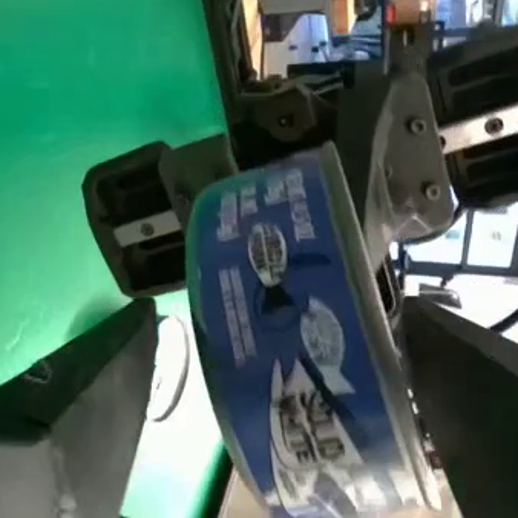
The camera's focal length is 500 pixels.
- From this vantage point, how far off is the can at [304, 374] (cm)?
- approx. 8.7 centimeters
